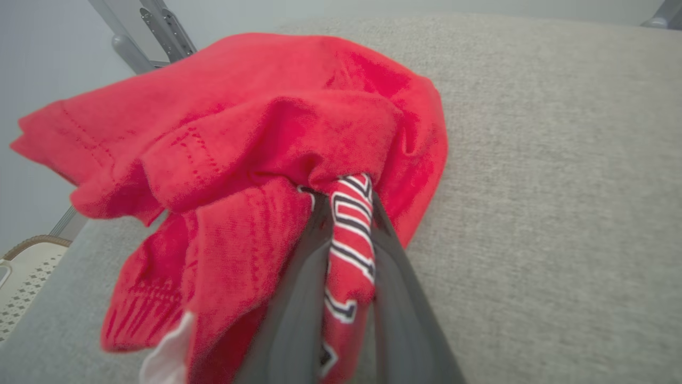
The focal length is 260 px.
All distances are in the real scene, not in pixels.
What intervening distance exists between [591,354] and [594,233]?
1.69 inches

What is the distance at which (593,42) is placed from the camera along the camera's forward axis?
15.5 centimetres

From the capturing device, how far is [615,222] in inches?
3.71

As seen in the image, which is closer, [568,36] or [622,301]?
[622,301]

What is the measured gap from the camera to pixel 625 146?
110 mm

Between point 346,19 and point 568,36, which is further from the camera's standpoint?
point 346,19

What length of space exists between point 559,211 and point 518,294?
0.128 feet

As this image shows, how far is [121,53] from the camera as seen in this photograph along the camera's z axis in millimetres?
554

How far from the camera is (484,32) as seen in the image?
0.177m

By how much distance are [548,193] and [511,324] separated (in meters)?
0.056

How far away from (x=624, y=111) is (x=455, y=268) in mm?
121

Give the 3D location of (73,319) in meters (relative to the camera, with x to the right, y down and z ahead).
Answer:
(-0.125, 0.064, 0.113)

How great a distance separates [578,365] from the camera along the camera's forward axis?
7.5 centimetres

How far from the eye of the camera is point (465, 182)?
11.3 centimetres

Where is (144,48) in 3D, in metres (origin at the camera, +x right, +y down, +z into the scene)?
(-0.480, -0.333, 0.618)

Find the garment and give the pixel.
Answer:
(256,138)

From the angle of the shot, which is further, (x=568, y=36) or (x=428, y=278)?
(x=568, y=36)

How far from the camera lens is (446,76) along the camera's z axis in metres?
0.152
